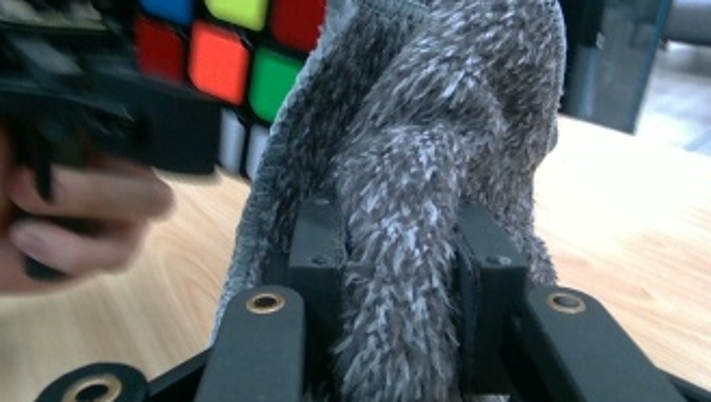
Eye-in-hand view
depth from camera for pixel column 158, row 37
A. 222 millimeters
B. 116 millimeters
B. 116 millimeters
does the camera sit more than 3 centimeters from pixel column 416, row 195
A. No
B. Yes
B. Yes
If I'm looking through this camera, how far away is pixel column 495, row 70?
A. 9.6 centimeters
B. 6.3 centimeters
A. 9.6 centimeters
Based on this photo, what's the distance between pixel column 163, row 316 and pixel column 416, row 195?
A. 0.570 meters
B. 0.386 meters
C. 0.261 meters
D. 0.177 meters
C. 0.261 meters
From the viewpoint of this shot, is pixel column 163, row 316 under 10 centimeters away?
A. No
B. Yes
A. No
